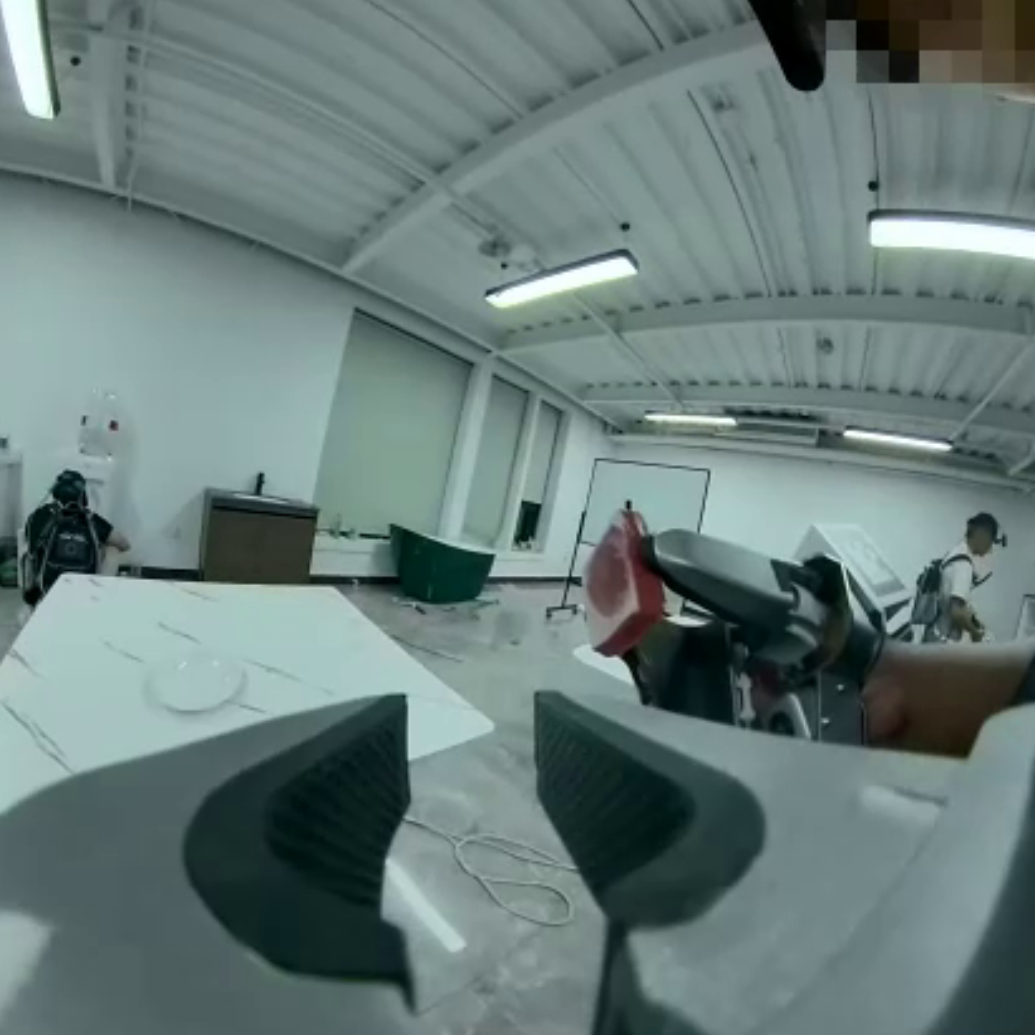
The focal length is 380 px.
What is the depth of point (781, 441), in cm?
388.7
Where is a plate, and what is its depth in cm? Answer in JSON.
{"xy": [197, 681], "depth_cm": 48.1}
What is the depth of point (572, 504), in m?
5.277
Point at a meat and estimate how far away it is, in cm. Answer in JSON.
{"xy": [618, 585], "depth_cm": 19.2}
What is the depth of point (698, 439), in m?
4.561
